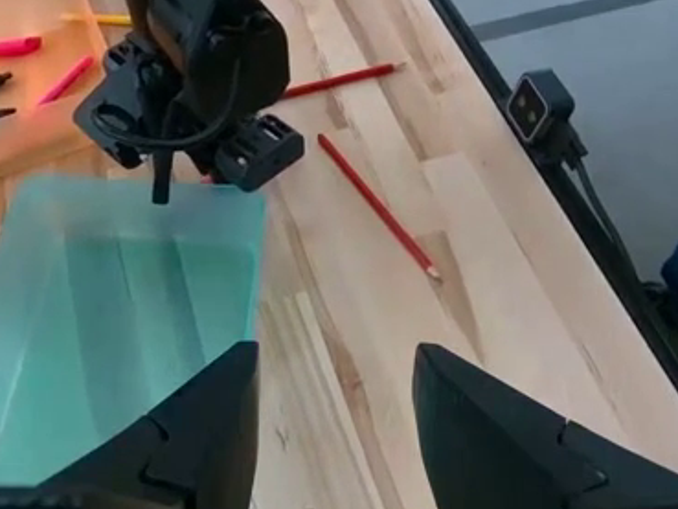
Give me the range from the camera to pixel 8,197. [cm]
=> About 49.3 centimetres from the camera.
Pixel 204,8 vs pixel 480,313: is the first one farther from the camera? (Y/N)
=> N
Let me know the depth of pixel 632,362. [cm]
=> The depth is 45.2 centimetres.
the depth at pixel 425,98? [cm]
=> Roughly 56.8 centimetres from the viewpoint.
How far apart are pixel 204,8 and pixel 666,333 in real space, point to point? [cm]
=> Just about 40.0 centimetres.
